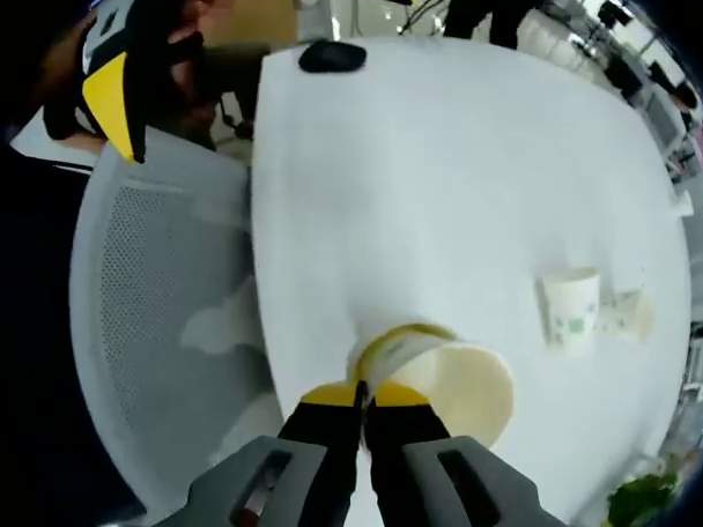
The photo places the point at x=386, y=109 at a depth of 28 cm.
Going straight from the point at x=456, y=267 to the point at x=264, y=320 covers 23 cm.
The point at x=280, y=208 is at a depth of 27 cm.
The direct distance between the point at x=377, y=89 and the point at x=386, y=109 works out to 4 cm.
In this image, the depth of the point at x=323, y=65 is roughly 28 cm.
